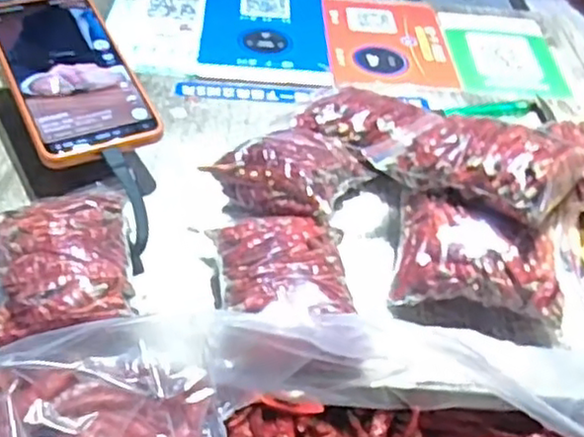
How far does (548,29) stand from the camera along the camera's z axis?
70.9cm

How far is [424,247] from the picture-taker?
1.333 feet

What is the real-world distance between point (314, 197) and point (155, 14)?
1.113ft

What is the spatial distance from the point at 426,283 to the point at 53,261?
8.24 inches

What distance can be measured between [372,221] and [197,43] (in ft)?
0.849

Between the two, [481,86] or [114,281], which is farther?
[481,86]

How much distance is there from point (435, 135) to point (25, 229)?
25.2cm

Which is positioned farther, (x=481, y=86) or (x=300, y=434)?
(x=481, y=86)

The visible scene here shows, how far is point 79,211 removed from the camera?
389 millimetres

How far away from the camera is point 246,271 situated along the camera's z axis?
37.3cm

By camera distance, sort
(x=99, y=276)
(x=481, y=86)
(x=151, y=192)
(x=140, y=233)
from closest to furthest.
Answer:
(x=99, y=276)
(x=140, y=233)
(x=151, y=192)
(x=481, y=86)

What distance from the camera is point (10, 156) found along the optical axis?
1.575ft

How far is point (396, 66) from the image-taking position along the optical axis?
24.65 inches

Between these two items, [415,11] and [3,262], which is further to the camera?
[415,11]

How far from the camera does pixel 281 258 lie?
38.0cm

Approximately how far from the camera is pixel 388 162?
428 mm

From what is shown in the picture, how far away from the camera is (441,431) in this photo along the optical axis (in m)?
0.420

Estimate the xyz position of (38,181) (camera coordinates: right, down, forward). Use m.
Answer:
(-0.179, -0.026, 0.472)

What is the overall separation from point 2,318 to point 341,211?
0.765 ft

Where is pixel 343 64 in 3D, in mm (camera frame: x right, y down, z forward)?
(47, -139, 615)

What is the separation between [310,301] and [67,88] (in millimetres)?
226

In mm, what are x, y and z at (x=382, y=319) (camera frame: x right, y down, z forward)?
(55, 61, 411)

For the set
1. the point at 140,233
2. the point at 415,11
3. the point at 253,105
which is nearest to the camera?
the point at 140,233
